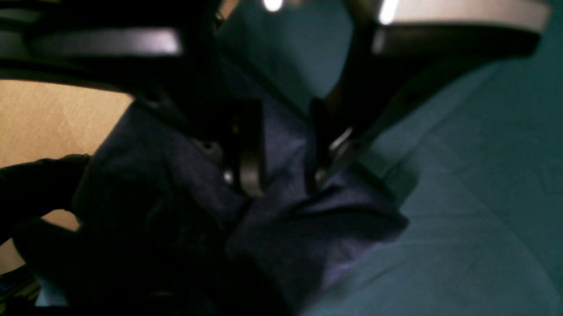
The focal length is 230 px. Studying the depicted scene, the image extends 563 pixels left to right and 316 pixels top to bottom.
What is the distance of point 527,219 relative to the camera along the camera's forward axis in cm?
18.8

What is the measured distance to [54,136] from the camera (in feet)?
3.536

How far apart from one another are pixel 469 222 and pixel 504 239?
0.109 ft

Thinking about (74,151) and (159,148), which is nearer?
(159,148)

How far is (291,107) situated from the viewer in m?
0.194

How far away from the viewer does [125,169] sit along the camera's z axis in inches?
7.24

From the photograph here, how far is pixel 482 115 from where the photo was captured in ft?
0.595

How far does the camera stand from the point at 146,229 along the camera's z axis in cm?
18.6

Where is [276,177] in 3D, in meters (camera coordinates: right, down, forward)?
(-0.004, 0.017, 0.177)

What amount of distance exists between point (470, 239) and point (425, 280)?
0.167ft

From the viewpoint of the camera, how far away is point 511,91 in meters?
0.177

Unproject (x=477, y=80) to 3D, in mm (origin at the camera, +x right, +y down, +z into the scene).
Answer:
(148, -58, 178)

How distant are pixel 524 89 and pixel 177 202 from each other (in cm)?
28.5

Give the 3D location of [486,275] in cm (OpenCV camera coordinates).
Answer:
(17.4, 10.1, 19.8)

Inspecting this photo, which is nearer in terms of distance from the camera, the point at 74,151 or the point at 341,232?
the point at 341,232

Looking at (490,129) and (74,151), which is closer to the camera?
(490,129)

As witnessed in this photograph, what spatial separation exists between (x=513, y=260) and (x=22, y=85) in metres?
1.669

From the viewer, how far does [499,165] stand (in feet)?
0.608

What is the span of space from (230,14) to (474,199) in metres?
0.249

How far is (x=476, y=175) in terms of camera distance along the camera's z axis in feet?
0.617

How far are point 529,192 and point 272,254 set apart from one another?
0.212 metres
